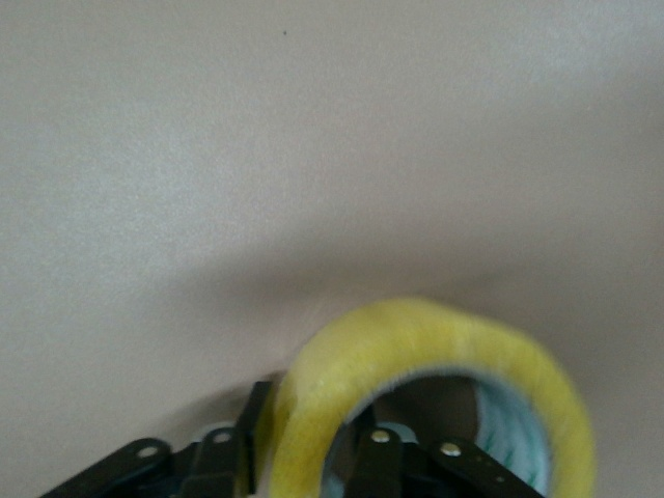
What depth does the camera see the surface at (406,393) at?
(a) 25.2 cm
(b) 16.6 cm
b

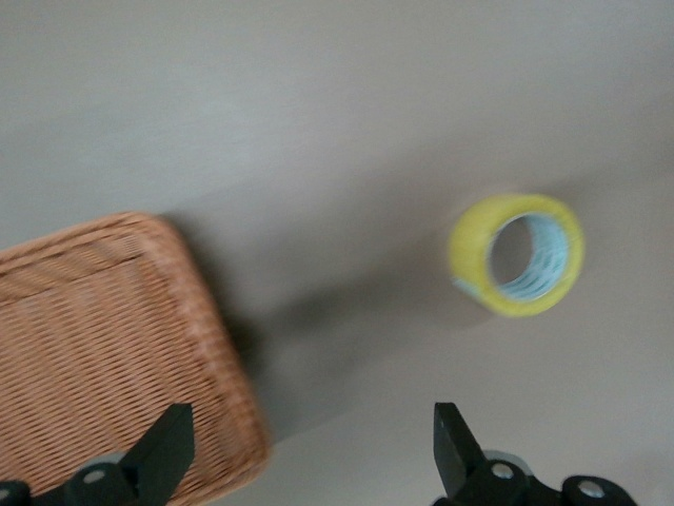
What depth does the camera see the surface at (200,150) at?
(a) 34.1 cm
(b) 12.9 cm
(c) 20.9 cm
a

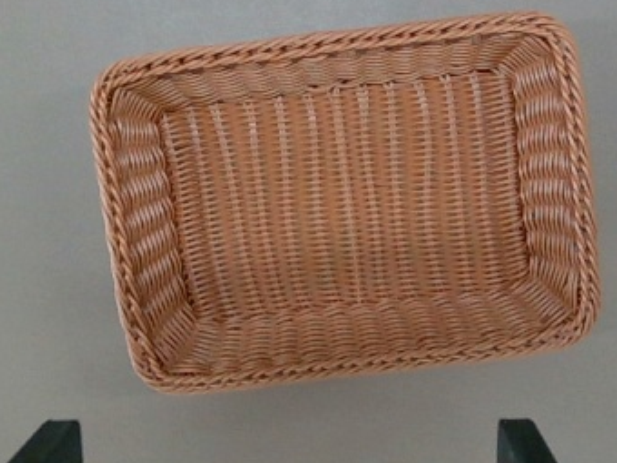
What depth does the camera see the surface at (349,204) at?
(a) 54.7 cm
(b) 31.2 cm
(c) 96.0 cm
a

